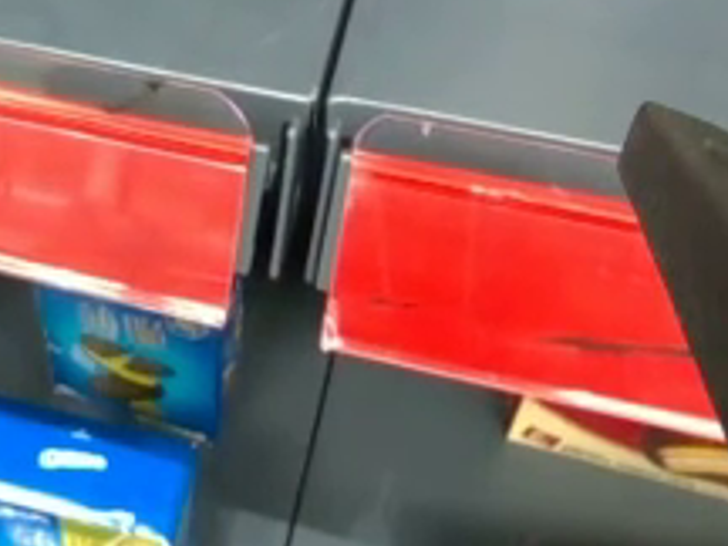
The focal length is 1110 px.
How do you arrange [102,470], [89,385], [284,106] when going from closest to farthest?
[284,106] < [102,470] < [89,385]

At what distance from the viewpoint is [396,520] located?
2.022ft

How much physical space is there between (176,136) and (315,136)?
2.9cm

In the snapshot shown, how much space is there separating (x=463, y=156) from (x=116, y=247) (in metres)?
0.071

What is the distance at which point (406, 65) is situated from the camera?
0.738 ft

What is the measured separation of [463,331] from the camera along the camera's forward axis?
0.221 metres

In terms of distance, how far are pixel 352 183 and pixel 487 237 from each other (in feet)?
0.086

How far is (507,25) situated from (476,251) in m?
0.052

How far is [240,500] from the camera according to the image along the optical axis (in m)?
0.611

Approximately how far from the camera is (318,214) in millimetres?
218

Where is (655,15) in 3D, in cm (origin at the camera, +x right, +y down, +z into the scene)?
(5.9, -5.4, 24.1)

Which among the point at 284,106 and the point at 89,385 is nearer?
the point at 284,106

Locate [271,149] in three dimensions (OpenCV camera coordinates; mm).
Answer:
(-18, -24, 218)

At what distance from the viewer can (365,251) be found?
217 mm

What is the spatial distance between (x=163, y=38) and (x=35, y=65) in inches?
1.07

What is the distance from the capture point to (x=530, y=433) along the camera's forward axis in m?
0.651

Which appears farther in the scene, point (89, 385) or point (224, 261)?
point (89, 385)

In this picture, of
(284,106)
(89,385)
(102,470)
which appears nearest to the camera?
(284,106)

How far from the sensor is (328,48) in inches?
8.89

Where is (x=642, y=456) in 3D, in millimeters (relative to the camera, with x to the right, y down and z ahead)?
(143, 97, 646)

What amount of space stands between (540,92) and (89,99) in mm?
88

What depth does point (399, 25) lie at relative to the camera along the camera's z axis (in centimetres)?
23.2

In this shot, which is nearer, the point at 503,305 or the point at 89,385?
the point at 503,305
